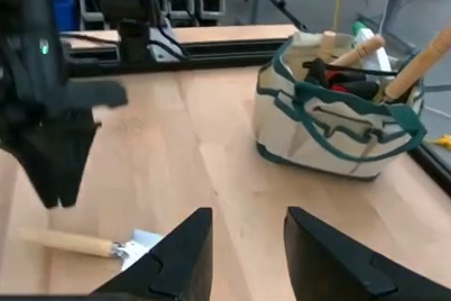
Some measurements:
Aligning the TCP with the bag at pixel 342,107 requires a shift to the right.
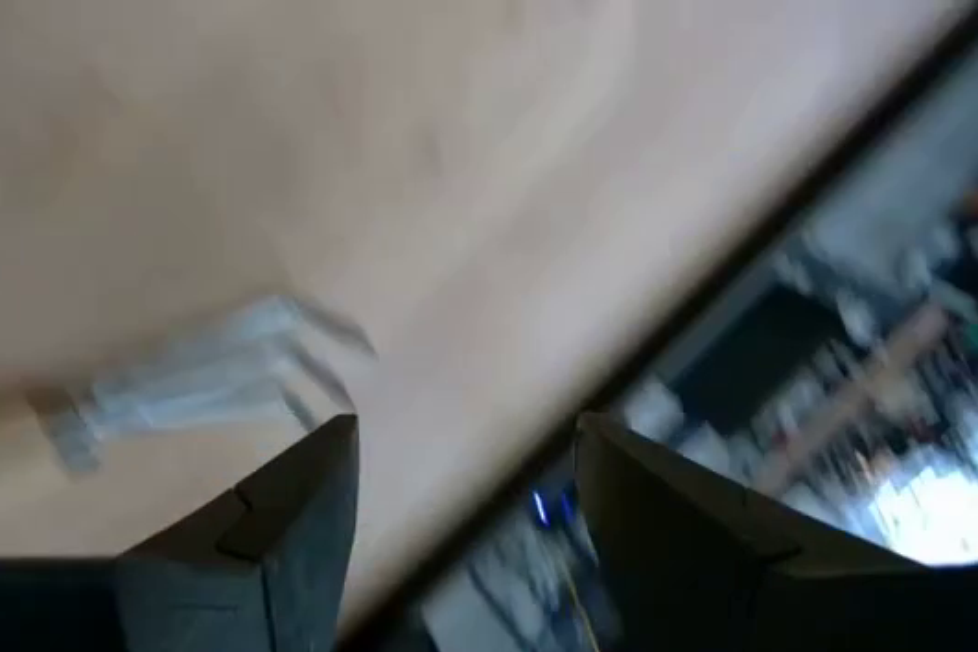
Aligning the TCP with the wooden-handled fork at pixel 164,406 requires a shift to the left.
